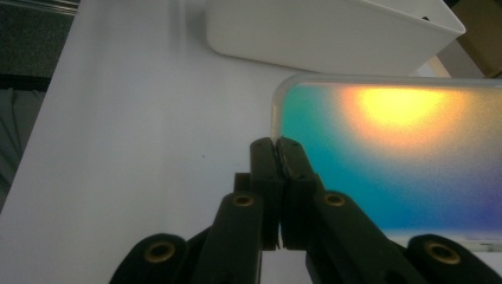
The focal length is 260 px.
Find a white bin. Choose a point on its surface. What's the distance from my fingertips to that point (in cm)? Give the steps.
Where the fingertips would meet: at (270, 157), depth ≈ 11.2 cm
White bin: at (342, 37), depth ≈ 25.6 cm
Forward = object depth - fingertip depth = 25.6 - 11.2 = 14.4 cm
Right of the fingertips ≈ 8.3 cm
Down from the fingertips ≈ -11.1 cm
Distance = √(forward² + right² + down²) = √(14.4² + 8.3² + (-11.1)²) = 20.0 cm
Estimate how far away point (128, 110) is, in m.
0.199
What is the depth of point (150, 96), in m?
0.212
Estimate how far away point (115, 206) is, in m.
0.164
